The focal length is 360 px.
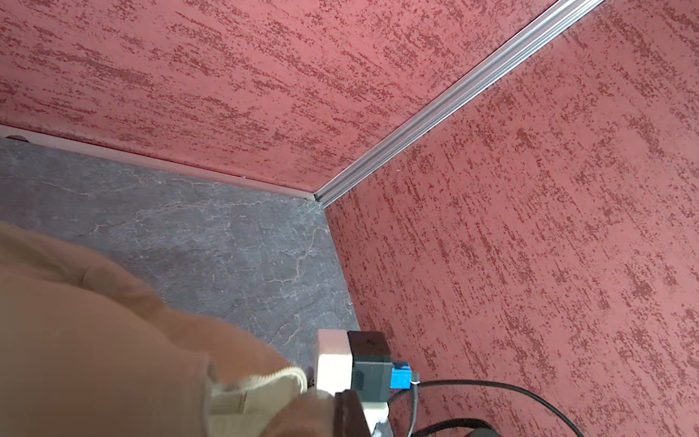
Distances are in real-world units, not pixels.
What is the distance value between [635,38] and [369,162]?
1.655 feet

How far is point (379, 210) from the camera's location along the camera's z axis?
842 mm

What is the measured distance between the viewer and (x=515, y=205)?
0.675 m

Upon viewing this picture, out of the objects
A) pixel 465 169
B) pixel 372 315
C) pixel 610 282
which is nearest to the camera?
pixel 610 282

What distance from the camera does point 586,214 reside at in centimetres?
61.0

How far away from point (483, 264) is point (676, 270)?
0.864ft

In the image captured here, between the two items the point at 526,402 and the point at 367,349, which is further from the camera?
the point at 526,402

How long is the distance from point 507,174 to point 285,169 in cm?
44.4

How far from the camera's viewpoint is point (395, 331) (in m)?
0.792

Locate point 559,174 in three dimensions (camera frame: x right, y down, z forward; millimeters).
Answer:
(357, -72, 637)

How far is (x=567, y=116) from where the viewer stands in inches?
25.09

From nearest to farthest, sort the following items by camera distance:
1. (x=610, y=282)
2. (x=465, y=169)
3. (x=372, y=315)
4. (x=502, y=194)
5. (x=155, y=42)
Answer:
(x=155, y=42), (x=610, y=282), (x=502, y=194), (x=465, y=169), (x=372, y=315)

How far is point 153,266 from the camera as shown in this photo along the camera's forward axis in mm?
494

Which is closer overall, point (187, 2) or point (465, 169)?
point (187, 2)

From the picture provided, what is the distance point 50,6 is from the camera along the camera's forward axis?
0.347 m

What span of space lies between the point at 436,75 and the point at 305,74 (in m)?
0.265

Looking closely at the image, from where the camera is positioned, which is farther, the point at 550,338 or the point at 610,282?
the point at 550,338

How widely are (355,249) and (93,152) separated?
0.554 m

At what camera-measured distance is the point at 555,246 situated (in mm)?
633

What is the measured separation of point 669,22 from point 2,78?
3.002 feet

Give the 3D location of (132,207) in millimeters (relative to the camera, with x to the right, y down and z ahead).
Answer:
(-315, -15, 509)

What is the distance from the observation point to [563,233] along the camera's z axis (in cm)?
62.7

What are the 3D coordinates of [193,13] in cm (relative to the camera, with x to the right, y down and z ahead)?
(-18.4, -22.6, 40.8)
